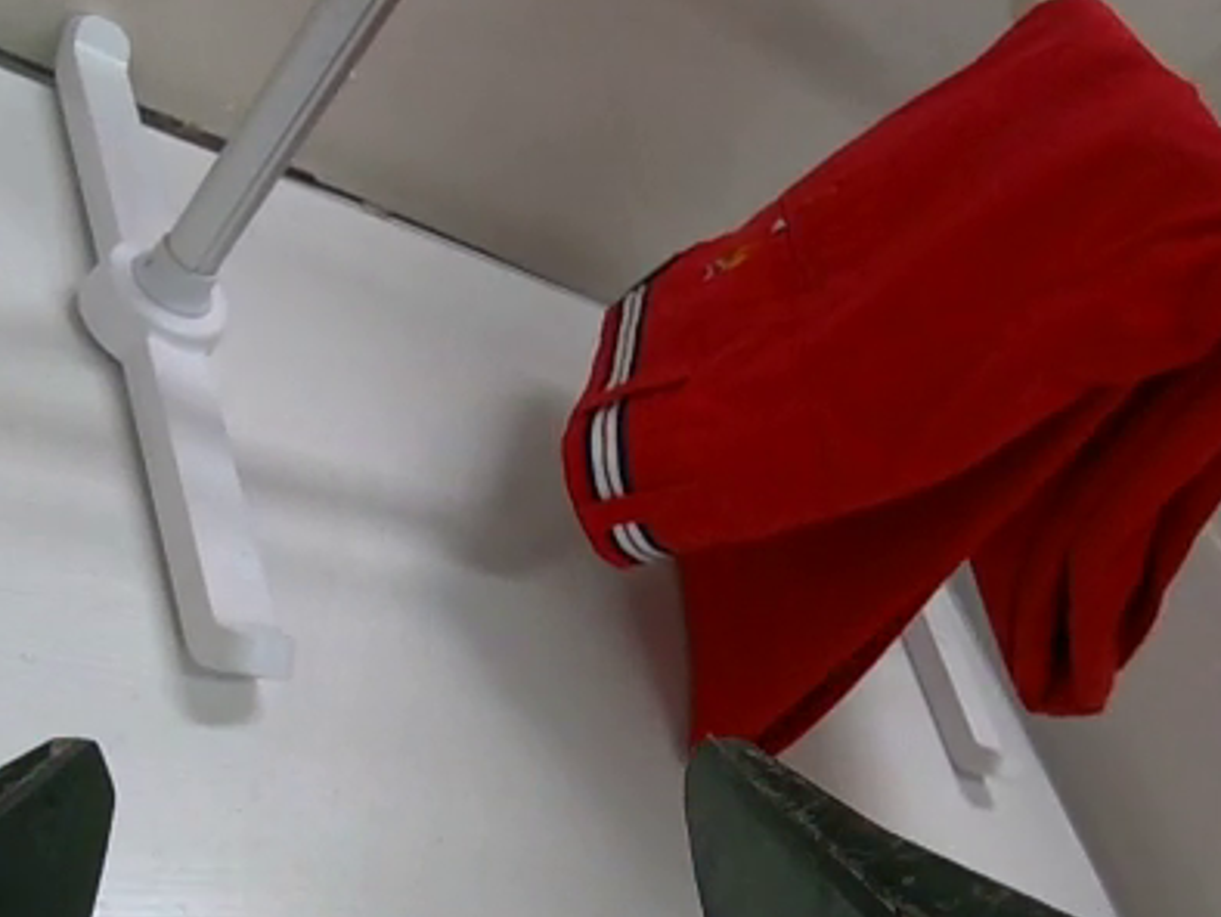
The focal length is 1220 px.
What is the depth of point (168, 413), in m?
0.470
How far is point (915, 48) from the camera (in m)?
0.731
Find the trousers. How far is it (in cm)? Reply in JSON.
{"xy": [928, 333], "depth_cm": 43.0}
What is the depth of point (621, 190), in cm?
76.2
